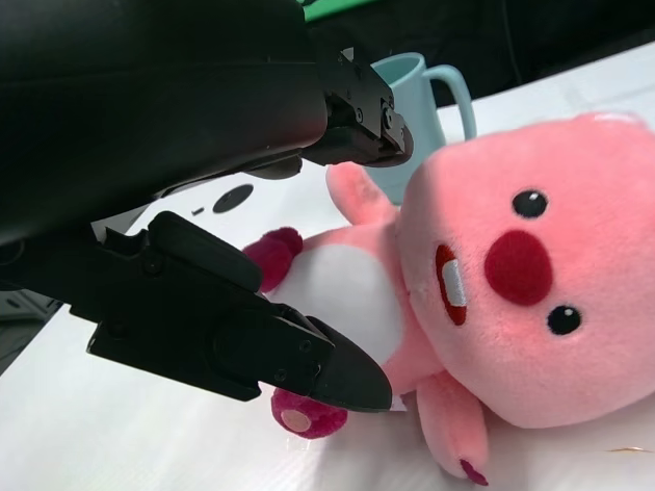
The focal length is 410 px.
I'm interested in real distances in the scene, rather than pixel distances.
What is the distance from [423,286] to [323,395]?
64 millimetres

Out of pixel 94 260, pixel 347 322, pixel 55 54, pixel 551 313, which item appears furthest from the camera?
pixel 347 322

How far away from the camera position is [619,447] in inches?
6.11

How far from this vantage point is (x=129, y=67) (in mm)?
61

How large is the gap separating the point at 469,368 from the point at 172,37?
0.431ft

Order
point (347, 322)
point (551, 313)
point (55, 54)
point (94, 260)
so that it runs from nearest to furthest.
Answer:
point (55, 54), point (94, 260), point (551, 313), point (347, 322)

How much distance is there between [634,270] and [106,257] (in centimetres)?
13.8

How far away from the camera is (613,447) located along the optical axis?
156mm

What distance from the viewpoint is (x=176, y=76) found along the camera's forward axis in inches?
2.57

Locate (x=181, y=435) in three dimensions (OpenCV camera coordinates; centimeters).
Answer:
(-9.0, 11.7, 25.3)

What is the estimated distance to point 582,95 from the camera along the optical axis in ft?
1.174

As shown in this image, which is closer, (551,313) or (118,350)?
(118,350)

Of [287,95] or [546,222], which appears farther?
[546,222]

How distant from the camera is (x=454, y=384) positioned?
0.170 metres

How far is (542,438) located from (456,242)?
98 millimetres

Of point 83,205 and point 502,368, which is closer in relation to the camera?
point 83,205

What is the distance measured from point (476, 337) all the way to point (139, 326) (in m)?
0.103

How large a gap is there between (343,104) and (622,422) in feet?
0.540

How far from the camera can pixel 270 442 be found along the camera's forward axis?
22.2cm

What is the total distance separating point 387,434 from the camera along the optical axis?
198 mm

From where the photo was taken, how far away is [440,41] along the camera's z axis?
61.3cm

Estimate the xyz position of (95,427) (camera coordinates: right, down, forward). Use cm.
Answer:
(-16.5, 12.9, 29.3)

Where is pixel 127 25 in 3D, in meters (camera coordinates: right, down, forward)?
(-0.029, -0.032, 0.061)
